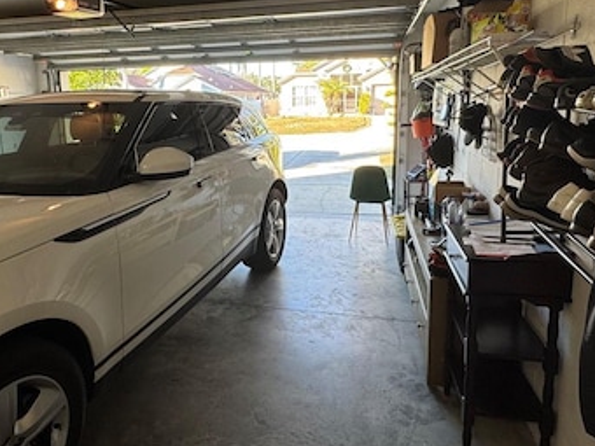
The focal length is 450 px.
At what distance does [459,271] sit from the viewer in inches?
84.3

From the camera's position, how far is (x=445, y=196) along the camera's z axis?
126 inches

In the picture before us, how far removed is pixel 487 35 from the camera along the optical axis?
224cm

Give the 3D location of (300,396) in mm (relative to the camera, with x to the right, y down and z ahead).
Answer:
(-9, 880, 2478)

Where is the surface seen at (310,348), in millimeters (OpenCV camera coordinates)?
(56, 758, 2927)

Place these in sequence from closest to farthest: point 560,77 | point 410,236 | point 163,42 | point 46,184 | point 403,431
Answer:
1. point 560,77
2. point 46,184
3. point 403,431
4. point 410,236
5. point 163,42

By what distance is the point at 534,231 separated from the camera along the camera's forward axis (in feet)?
7.13

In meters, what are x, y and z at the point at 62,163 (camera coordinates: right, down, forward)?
(-1.14, -0.29, 2.02)

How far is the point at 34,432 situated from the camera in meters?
1.55

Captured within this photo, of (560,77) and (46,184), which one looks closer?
(560,77)

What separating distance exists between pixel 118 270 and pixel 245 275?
2227 millimetres

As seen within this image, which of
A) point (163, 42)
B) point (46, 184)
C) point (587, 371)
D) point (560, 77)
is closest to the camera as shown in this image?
point (587, 371)

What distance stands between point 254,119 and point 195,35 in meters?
1.75

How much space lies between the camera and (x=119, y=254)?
187 centimetres

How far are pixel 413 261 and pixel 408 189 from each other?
143cm

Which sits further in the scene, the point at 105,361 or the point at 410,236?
the point at 410,236

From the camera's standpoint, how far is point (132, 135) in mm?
2123

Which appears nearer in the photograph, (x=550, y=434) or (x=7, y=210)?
(x=7, y=210)

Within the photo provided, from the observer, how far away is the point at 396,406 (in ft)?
7.99

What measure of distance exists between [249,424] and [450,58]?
2.26 metres

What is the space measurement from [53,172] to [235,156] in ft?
4.76

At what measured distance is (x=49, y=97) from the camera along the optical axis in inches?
95.6

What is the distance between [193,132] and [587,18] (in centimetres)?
207
